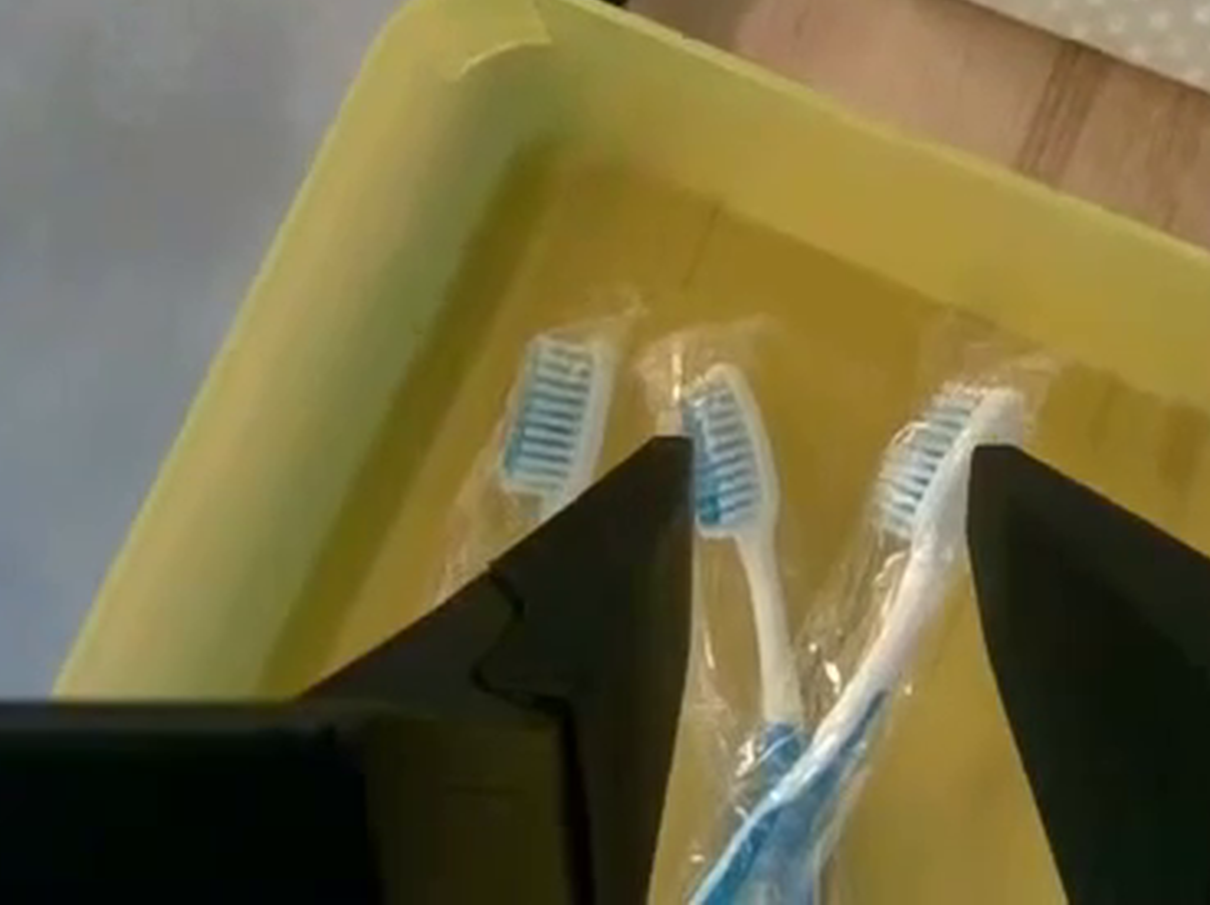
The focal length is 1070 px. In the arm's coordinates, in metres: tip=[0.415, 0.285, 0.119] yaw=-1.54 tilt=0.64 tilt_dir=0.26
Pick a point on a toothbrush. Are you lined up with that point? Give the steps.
Toothbrush: pixel (572, 365)
Going straight down, the gripper lands at: (878, 556)
Offset right in the picture ~ -0.056 m
Offset up in the picture ~ 0.035 m
Picture right, in the arm's axes = (cos(yaw), sin(yaw)) = (cos(-1.54), sin(-1.54)) = (0.031, -1.000)
Picture up, in the arm's axes = (-sin(yaw), cos(yaw)) = (1.000, 0.031)
Move = offset right * picture right + offset up * picture up = -0.056 * (0.031, -1.000) + 0.035 * (1.000, 0.031) = (0.033, 0.057) m
Goal = tip + move = (0.415, 0.285) + (0.033, 0.057) = (0.448, 0.342) m
Distance to move = sqrt(0.033**2 + 0.057**2) = 0.066 m
Lined up (within 0.02 m)? 0.066 >= 0.02, so no
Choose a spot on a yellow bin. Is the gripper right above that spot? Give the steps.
Yellow bin: pixel (562, 155)
Going straight down, the gripper lands at: (878, 556)
Offset right in the picture ~ -0.059 m
Offset up in the picture ~ 0.077 m
Picture right, in the arm's axes = (cos(yaw), sin(yaw)) = (cos(-1.54), sin(-1.54)) = (0.031, -1.000)
Picture up, in the arm's axes = (-sin(yaw), cos(yaw)) = (1.000, 0.031)
Move = offset right * picture right + offset up * picture up = -0.059 * (0.031, -1.000) + 0.077 * (1.000, 0.031) = (0.075, 0.061) m
Goal = tip + move = (0.415, 0.285) + (0.075, 0.061) = (0.490, 0.346) m
Distance to move = sqrt(0.075**2 + 0.061**2) = 0.097 m
Lined up (within 0.02 m)? 0.097 >= 0.02, so no
